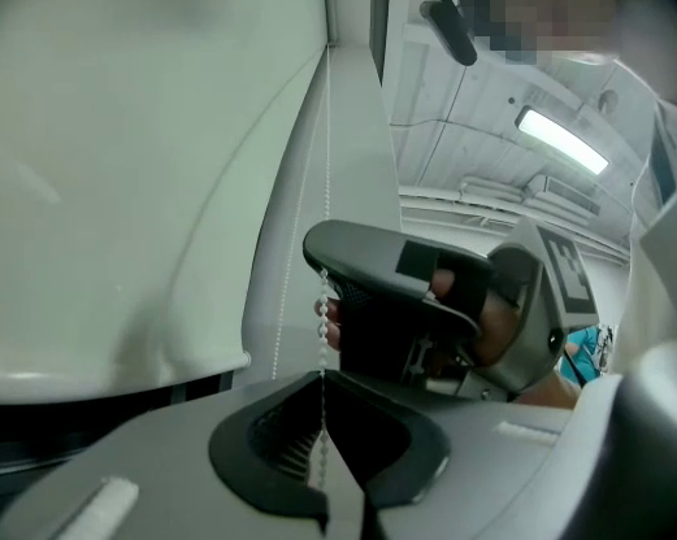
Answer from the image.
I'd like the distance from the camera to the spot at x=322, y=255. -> Approximately 11.4 centimeters.
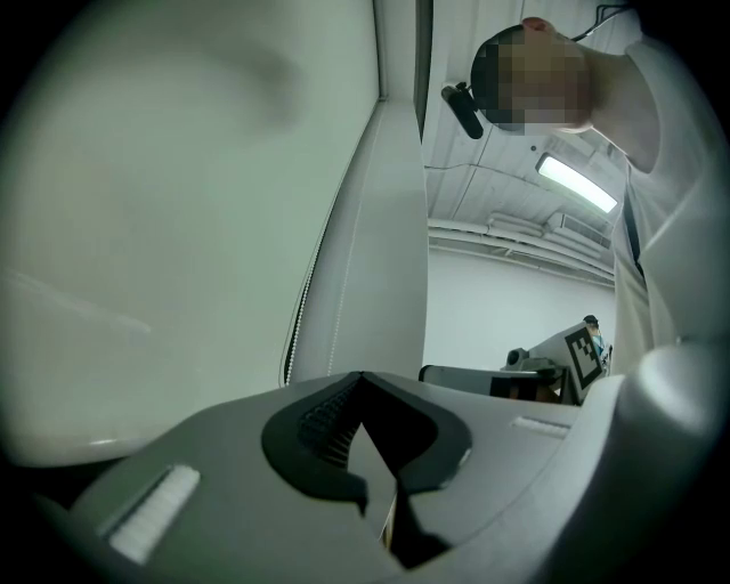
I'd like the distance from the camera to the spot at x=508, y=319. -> Approximately 181.2 centimeters.
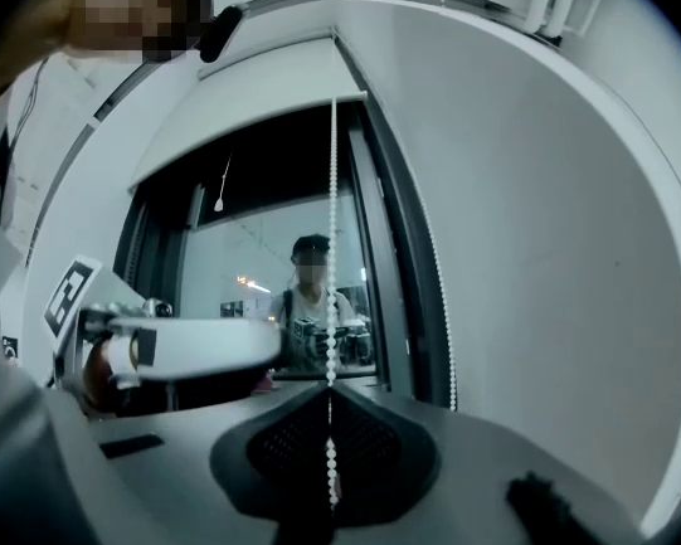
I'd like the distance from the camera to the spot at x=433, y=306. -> Approximately 22.7 centimeters.
